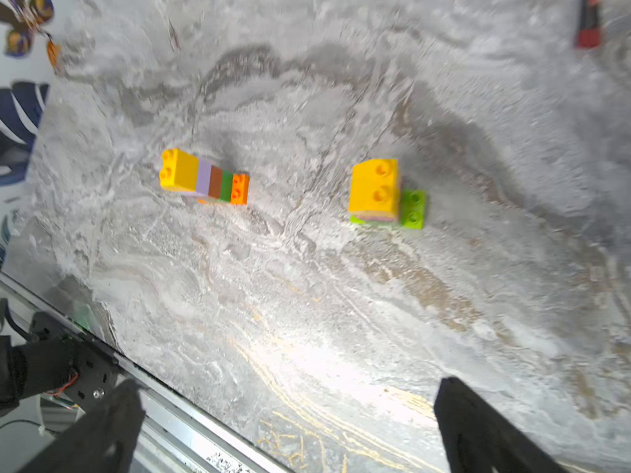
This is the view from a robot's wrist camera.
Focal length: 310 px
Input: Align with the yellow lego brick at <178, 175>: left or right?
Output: Left.
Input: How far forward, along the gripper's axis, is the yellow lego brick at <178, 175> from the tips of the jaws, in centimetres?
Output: Approximately 21.5cm.
